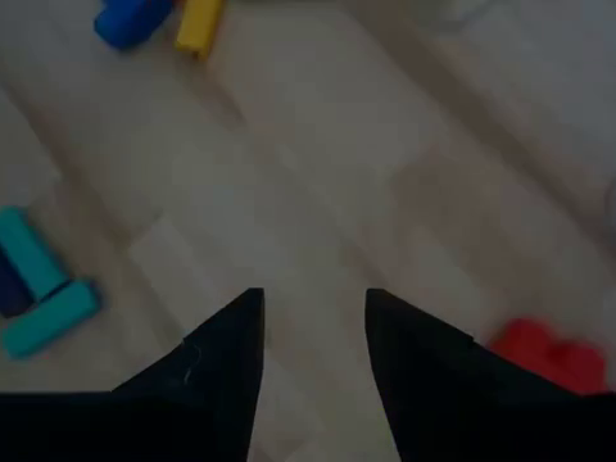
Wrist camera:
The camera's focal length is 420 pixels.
To line up on the red block at (544, 353), the camera view shows the gripper should go down.
Aligning the TCP with the red block at (544, 353) requires a shift to the right.
The along-axis distance from the fingertips to the red block at (544, 353) works out to 111 mm.
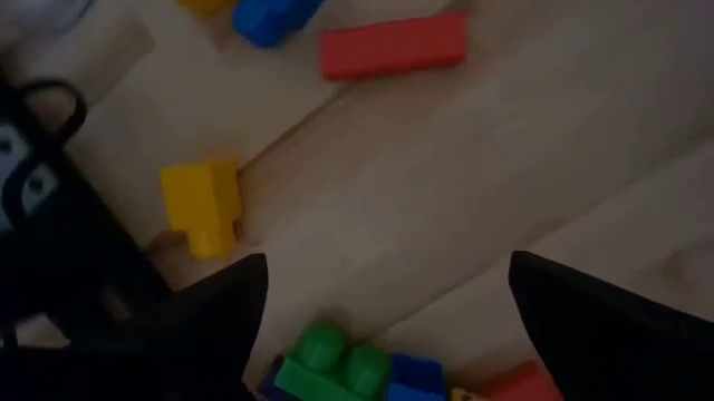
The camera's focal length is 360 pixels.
To line up on the green block at (329, 362), the camera view shows the gripper should go down.
Aligning the TCP with the green block at (329, 362) requires a shift to the left.
The along-axis distance from the fingertips to the green block at (329, 362) works out to 73 mm.
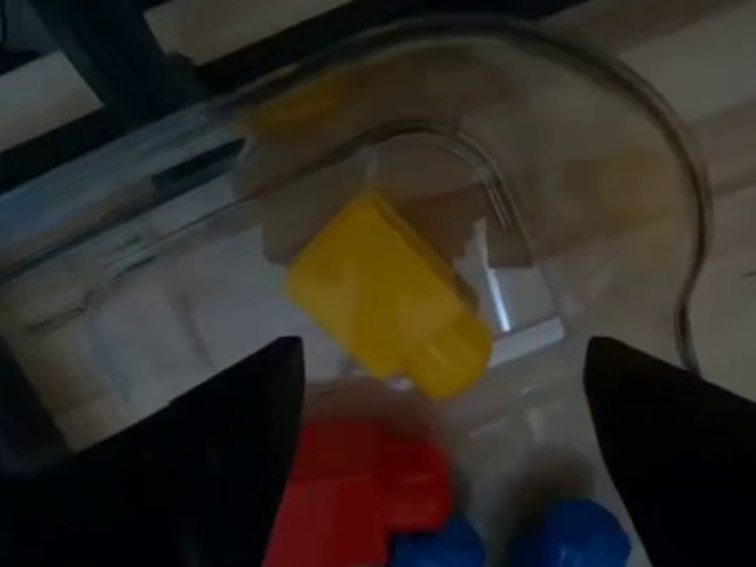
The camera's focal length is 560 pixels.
To line up on the red block at (356, 488), the camera view shows the gripper should go down.
Aligning the TCP with the red block at (356, 488) requires a shift to the left.
The along-axis distance from the fingertips to the red block at (356, 488) works out to 28 mm.
